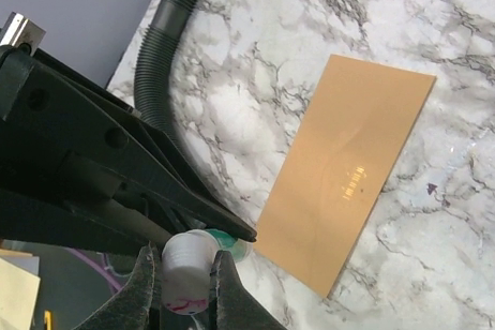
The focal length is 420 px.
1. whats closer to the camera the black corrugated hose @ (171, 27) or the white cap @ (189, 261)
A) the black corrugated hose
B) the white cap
B
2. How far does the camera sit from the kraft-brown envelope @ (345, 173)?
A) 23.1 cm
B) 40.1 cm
B
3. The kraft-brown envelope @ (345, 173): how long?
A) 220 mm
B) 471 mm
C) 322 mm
A
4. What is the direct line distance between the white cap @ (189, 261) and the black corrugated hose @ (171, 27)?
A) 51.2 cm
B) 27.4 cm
A
